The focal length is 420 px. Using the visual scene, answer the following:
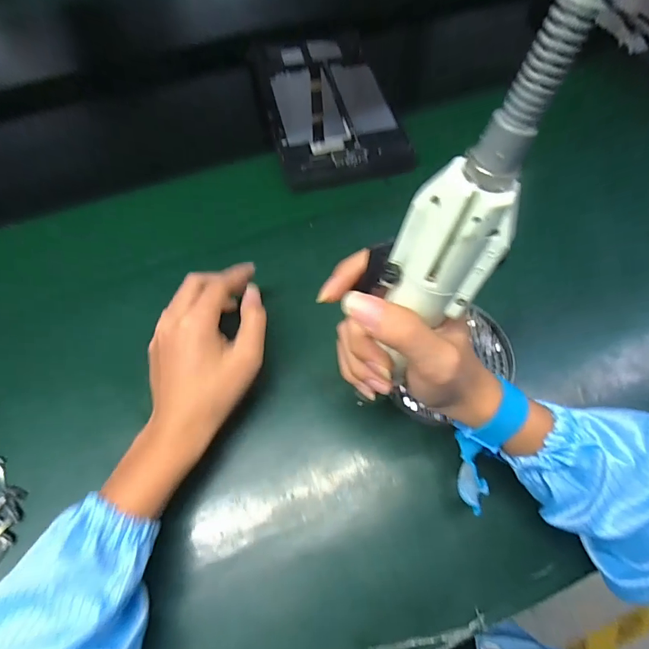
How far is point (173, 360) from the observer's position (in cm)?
29.8

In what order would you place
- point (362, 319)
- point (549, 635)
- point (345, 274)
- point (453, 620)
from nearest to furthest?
point (362, 319) < point (345, 274) < point (453, 620) < point (549, 635)

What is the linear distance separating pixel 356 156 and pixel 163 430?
352mm

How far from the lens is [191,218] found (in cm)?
44.3

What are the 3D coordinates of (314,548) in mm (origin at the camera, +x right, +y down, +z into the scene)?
(-8, 168, 314)

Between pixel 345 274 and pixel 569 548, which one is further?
pixel 569 548

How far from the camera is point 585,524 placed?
0.260 meters

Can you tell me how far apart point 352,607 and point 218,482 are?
0.134 metres

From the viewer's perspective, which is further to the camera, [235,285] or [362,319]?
[235,285]

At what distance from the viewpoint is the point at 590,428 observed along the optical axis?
0.852ft

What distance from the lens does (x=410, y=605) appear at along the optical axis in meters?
0.301

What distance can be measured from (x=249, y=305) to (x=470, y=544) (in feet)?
0.817

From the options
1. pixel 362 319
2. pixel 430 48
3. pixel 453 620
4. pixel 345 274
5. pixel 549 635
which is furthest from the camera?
pixel 549 635

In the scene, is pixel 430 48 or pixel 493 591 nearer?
pixel 493 591

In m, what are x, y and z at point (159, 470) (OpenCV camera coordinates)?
(-0.109, 0.097, 0.278)

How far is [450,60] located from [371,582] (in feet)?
3.016

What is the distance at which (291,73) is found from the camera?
21.15 inches

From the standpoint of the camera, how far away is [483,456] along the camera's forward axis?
1.102ft

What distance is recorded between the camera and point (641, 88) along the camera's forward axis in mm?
569

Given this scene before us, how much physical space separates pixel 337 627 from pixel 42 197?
73.5cm

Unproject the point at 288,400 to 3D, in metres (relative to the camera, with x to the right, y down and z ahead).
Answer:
(-0.032, 0.067, 0.370)

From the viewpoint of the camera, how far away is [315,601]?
0.989 ft

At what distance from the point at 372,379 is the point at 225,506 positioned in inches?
6.71
